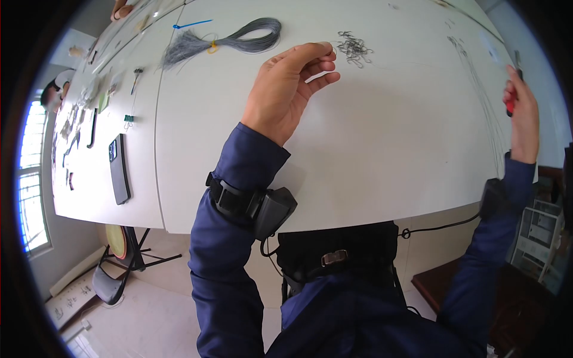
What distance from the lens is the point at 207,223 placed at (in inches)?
7.83

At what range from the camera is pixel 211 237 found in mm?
199

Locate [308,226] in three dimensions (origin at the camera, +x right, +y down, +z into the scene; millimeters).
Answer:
(14, 55, 263)

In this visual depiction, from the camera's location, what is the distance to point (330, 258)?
0.395 meters

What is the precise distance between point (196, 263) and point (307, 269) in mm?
277

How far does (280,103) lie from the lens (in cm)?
16.1

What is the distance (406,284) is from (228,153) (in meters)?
1.482

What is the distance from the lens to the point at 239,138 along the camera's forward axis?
0.550ft

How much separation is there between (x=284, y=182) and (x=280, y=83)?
13.9 cm

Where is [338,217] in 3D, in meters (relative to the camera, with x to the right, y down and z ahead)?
(0.058, 0.041, 0.255)

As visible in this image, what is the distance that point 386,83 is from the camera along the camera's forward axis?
0.226m

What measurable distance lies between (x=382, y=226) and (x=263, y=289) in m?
1.461

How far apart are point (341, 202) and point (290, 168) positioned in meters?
0.085

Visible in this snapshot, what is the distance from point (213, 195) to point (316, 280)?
28.5 cm

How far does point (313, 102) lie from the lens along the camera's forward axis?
240mm

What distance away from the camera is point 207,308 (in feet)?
0.577

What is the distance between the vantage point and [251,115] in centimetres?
16.1

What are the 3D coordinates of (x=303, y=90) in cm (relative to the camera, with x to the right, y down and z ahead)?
(0.7, -12.3, 20.7)
